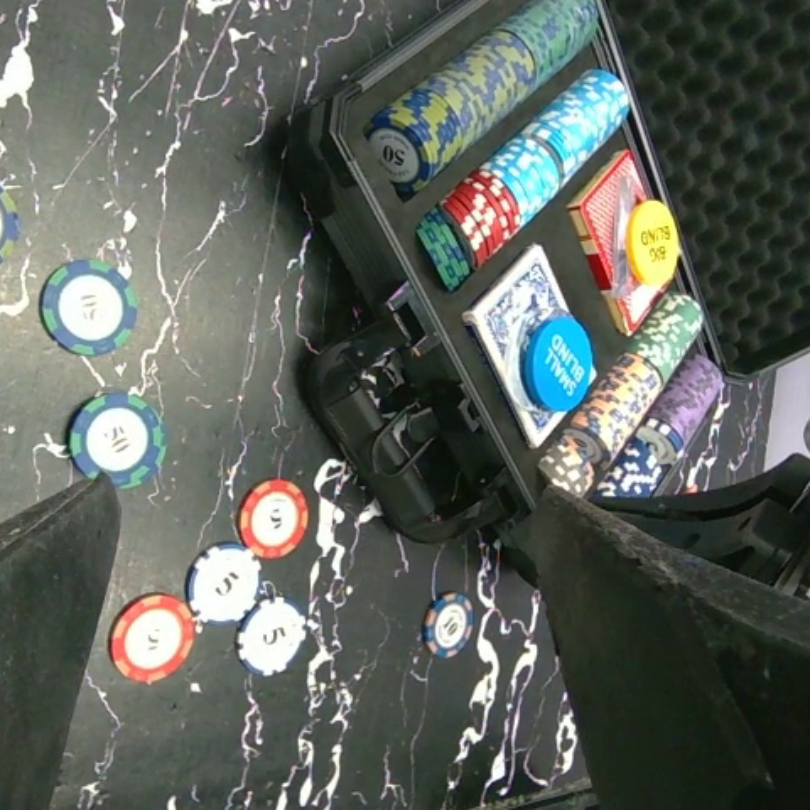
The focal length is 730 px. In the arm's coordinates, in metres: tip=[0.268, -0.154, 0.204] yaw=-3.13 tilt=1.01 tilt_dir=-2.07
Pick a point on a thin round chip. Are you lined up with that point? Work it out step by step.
Thin round chip: pixel (152, 631)
Where the gripper would land if lowered vertically: (42, 438)
Gap right in the picture ≈ 0.047 m
Gap up in the picture ≈ -0.091 m
Picture right, in the arm's axes = (cos(yaw), sin(yaw)) = (cos(-3.13), sin(-3.13)) = (-1.000, -0.012)
Picture up, in the arm's axes = (-sin(yaw), cos(yaw)) = (0.012, -1.000)
Move = gap right * picture right + gap up * picture up = 0.047 * (-1.000, -0.012) + (-0.091) * (0.012, -1.000) = (-0.048, 0.090) m
Target = tip + move = (0.268, -0.154) + (-0.048, 0.090) = (0.220, -0.064) m
Length of the move = sqrt((-0.048)^2 + 0.090^2) = 0.102 m
Lined up (within 0.02 m)? 0.102 >= 0.02, so no
